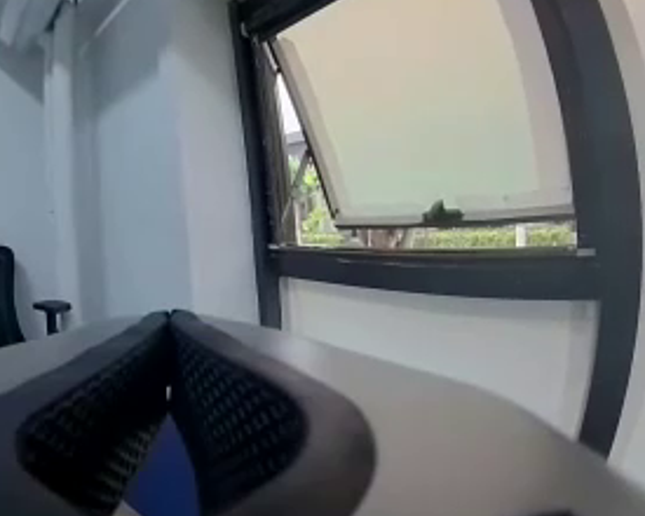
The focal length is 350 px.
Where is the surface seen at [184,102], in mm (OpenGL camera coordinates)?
(-349, 403, -824)

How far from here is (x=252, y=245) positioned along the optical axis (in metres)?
1.07

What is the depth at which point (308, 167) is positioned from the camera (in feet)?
3.85

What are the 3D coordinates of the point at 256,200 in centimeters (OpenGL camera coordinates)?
(-18.7, 16.4, -104.3)

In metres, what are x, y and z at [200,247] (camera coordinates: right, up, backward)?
(-0.314, 0.018, -0.920)

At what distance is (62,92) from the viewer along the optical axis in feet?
3.07

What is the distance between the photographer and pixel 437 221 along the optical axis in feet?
3.41

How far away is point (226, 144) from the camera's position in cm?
95.2

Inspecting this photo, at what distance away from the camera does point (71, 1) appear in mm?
857

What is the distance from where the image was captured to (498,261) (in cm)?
76.3

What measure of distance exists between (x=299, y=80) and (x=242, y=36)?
0.23 meters

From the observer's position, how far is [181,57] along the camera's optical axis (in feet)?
2.61

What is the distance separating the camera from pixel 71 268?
3.643 feet
